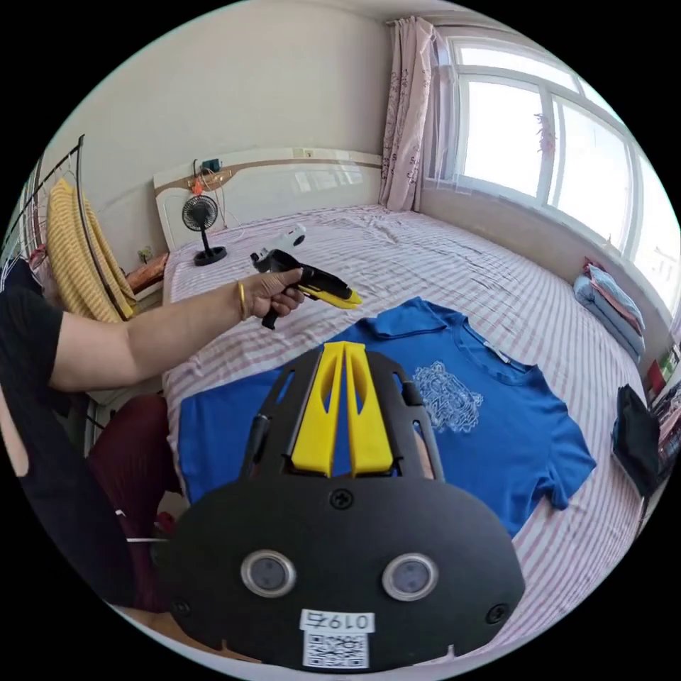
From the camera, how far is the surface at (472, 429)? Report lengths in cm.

It's roughly 33.9 cm from the lens.

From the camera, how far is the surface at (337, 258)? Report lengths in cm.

It's roughly 97.3 cm from the lens.

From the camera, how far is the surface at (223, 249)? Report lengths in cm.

It's roughly 106.6 cm from the lens.

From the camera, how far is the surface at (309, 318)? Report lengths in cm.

It's roughly 62.1 cm from the lens.

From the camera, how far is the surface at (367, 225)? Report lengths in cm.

It's roughly 148.6 cm from the lens.

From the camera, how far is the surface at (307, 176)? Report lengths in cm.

It's roughly 155.6 cm from the lens.

